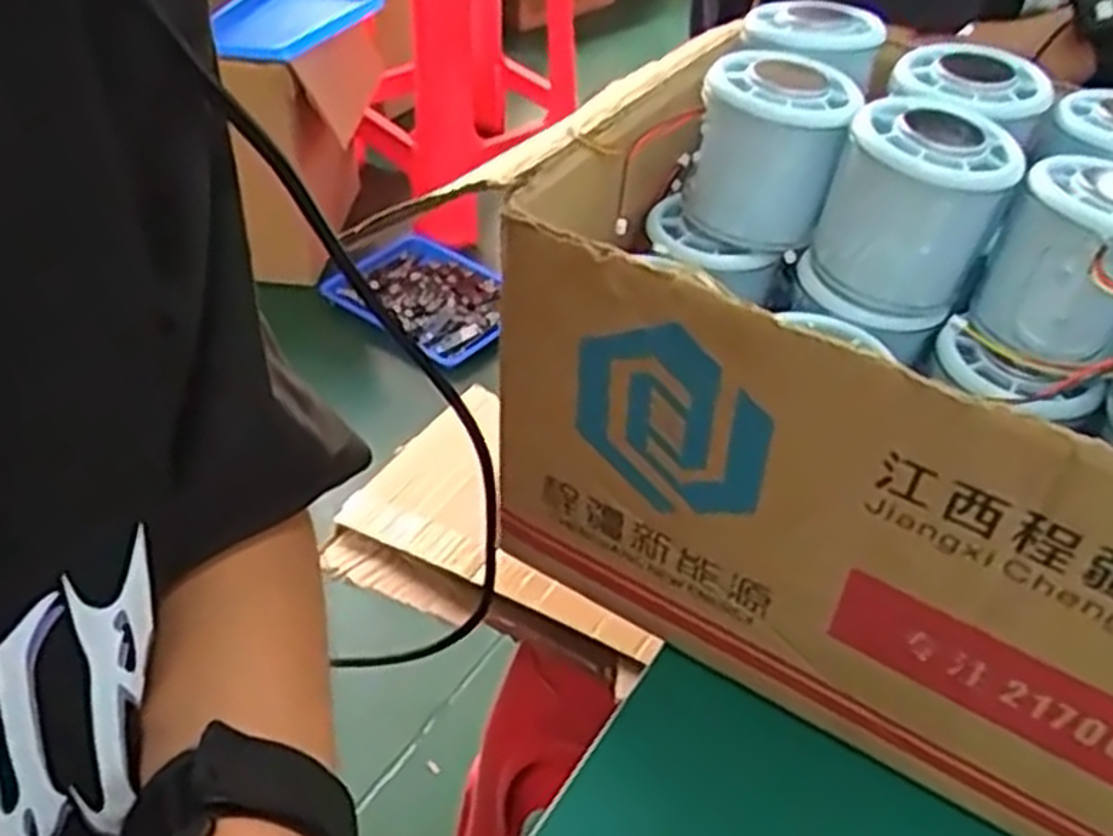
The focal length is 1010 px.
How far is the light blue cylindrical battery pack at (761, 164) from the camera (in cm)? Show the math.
Edge pixels: (793, 53), (734, 250)
True size: about 7.9 cm
Size in pixels = sqrt((793 - 734)^2 + (250 - 53)^2) = 206 px
Depth = focal length * true size / size in pixels = 1010 * 7.9 / 206 = 38.7 cm
